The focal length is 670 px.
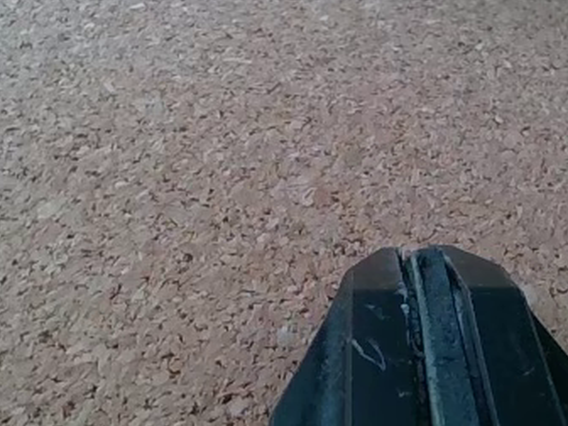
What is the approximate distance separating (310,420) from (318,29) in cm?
10.7

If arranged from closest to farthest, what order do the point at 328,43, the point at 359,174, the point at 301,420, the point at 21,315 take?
the point at 301,420 → the point at 21,315 → the point at 359,174 → the point at 328,43

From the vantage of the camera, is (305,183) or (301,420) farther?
(305,183)

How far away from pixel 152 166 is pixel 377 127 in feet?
0.147

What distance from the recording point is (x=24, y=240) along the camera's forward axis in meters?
0.114

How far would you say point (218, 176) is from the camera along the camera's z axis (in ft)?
0.408

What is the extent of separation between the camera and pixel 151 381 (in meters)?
0.098

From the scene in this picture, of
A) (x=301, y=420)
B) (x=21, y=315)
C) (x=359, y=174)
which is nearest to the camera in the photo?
(x=301, y=420)

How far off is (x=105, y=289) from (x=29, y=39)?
6.9cm

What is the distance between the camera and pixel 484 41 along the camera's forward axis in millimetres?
154

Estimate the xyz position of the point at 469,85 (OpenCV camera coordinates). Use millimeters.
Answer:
(41, -28, 143)

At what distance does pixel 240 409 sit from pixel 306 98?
2.71 inches

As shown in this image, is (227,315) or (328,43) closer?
(227,315)

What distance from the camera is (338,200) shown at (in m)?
0.121

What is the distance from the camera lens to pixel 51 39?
0.489ft

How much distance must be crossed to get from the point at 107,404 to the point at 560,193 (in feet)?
0.290

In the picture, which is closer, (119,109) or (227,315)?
(227,315)

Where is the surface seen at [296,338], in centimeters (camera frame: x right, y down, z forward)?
(0.2, 2.0, 10.3)

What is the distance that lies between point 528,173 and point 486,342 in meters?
0.068

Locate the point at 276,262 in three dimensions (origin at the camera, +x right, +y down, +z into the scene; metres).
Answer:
(-0.001, 0.008, 0.112)

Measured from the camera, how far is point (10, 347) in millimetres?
102

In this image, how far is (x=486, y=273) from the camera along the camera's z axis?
0.284 ft

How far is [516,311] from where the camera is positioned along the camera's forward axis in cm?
7.4
